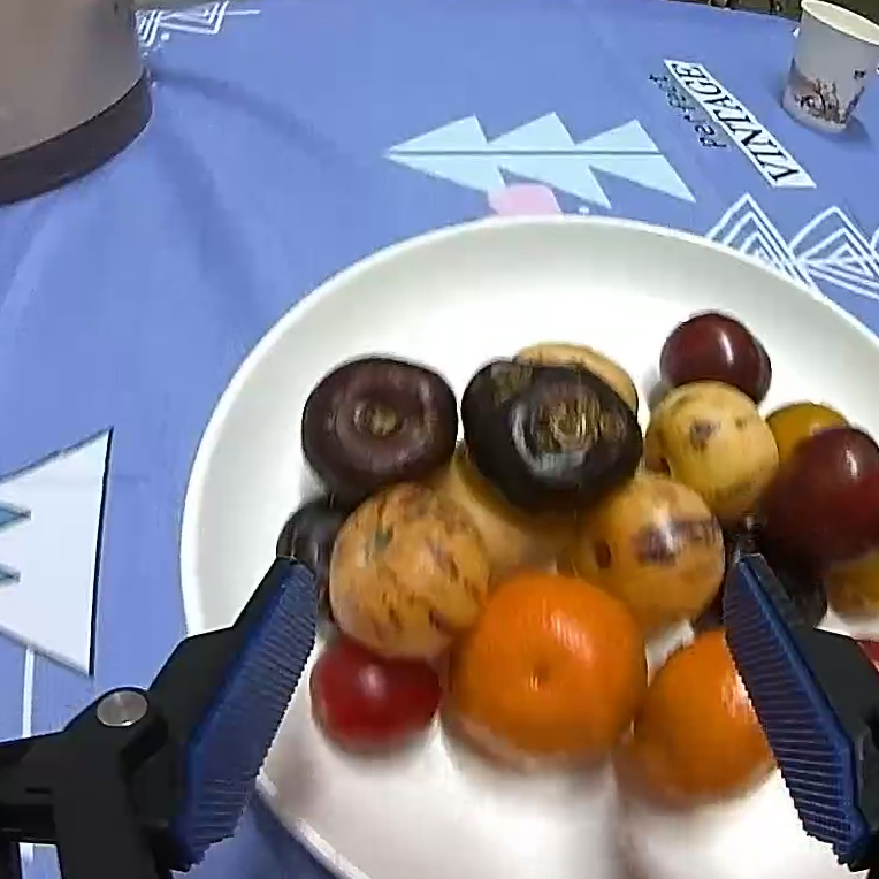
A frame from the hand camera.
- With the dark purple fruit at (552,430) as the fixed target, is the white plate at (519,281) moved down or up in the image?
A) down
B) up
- A) down
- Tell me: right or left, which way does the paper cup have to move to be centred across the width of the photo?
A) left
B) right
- A) left
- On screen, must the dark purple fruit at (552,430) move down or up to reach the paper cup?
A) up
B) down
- A) up
